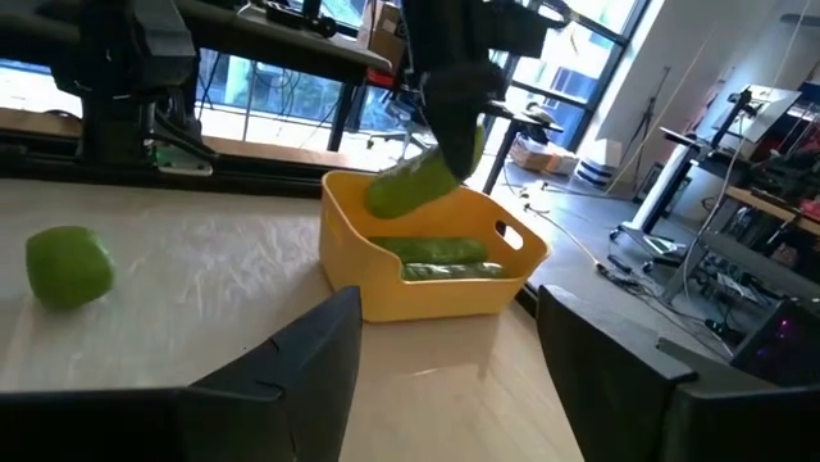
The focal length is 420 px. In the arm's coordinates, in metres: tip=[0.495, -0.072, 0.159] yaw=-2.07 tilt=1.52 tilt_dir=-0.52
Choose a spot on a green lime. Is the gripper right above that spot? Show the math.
Green lime: at (69, 267)
Spot straight below the gripper: below the picture
Gap right in the picture ≈ -0.193 m
Gap up in the picture ≈ 0.127 m
Picture right, in the arm's axes = (cos(yaw), sin(yaw)) = (cos(-2.07), sin(-2.07)) = (-0.479, -0.878)
Picture up, in the arm's axes = (-sin(yaw), cos(yaw)) = (0.878, -0.479)
Move = gap right × picture right + gap up × picture up = -0.193 × (-0.479, -0.878) + 0.127 × (0.878, -0.479) = (0.204, 0.109) m
Goal = tip + move = (0.495, -0.072) + (0.204, 0.109) = (0.699, 0.037) m
Distance to move = √(0.204² + 0.109²) = 0.231 m
Lined up (within 0.02 m)? 0.231 ≥ 0.02, so no
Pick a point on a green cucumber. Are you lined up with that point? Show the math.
Green cucumber: at (417, 271)
Spot straight below the gripper: below the picture
Gap right in the picture ≈ 0.023 m
Gap up in the picture ≈ 0.214 m
Picture right, in the arm's axes = (cos(yaw), sin(yaw)) = (cos(-2.07), sin(-2.07)) = (-0.479, -0.878)
Picture up, in the arm's axes = (-sin(yaw), cos(yaw)) = (0.878, -0.479)
Move = gap right × picture right + gap up × picture up = 0.023 × (-0.479, -0.878) + 0.214 × (0.878, -0.479) = (0.177, -0.123) m
Goal = tip + move = (0.495, -0.072) + (0.177, -0.123) = (0.672, -0.195) m
Distance to move = √(0.177² + (-0.123)²) = 0.216 m
Lined up (within 0.02 m)? 0.216 ≥ 0.02, so no
